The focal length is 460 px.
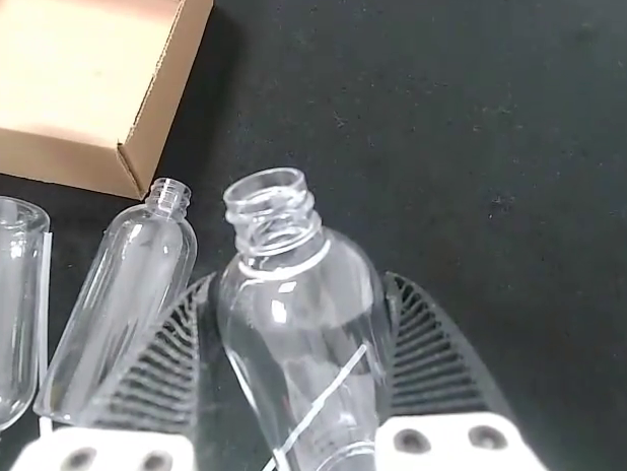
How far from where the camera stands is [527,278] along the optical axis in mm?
245

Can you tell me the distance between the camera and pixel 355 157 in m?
0.265

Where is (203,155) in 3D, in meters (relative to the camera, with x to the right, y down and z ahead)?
(-0.062, -0.045, 0.257)

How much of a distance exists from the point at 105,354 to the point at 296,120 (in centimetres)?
16.1

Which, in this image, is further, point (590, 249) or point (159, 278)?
point (590, 249)

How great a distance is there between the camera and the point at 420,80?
291 millimetres

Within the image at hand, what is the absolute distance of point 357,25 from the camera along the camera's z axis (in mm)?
303

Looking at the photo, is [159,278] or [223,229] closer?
[159,278]

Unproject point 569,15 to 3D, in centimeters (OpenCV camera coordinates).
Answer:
(18.1, -15.5, 32.4)

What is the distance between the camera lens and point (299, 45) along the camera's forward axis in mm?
293

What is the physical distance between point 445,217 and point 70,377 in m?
0.195

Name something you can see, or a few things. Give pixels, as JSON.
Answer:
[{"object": "uncapped bottle", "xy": [278, 233]}]

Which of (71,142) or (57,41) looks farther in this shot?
(57,41)

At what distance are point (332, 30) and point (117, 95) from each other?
141 millimetres

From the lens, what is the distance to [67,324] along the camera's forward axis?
0.712 feet

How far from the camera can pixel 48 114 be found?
0.255 m

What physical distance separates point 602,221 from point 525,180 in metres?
0.048

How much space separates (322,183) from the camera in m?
0.257
